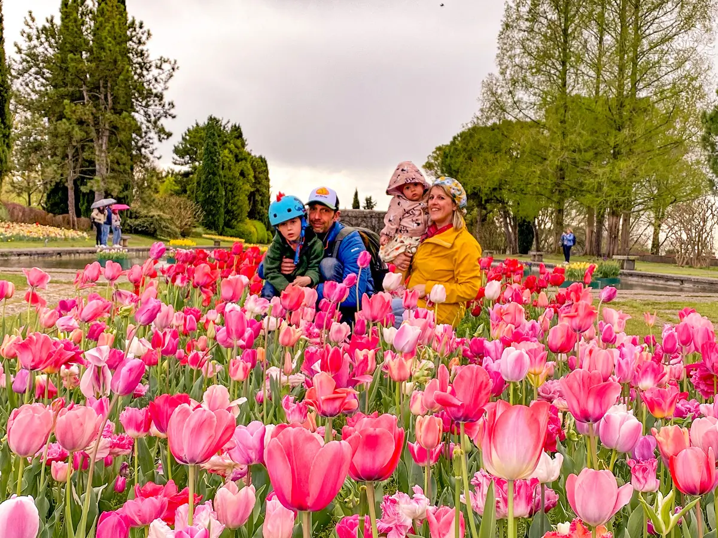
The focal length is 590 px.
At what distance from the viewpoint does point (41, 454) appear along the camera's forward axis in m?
1.49

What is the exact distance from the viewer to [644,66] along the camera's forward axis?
22.6 meters

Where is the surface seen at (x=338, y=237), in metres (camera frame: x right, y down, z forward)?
(-0.15, -0.23, 4.30)

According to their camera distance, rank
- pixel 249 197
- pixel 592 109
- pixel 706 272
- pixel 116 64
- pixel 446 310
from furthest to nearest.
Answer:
pixel 249 197
pixel 116 64
pixel 592 109
pixel 706 272
pixel 446 310

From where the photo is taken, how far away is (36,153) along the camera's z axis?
1075 inches

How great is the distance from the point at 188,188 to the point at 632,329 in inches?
1526

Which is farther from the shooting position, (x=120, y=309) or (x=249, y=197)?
(x=249, y=197)

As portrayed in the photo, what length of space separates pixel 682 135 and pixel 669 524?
24.6m

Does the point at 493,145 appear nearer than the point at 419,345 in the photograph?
No

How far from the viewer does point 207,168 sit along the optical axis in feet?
117

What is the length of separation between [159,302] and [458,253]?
97.1 inches

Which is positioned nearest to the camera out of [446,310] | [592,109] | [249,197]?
[446,310]

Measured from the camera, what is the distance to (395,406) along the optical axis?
6.15 feet

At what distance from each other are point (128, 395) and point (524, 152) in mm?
25618

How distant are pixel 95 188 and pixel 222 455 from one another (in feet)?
94.1

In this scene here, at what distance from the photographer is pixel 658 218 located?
24.8 m

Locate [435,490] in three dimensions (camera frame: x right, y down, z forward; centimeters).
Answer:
(17, 48, 129)

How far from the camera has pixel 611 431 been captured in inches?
42.3

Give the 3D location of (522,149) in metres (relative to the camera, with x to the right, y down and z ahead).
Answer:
(6.98, -5.13, 25.31)

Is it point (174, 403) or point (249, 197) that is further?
point (249, 197)

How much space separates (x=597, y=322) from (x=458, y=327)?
1.28 metres

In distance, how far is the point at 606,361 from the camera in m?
1.43

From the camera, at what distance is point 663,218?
72.7ft
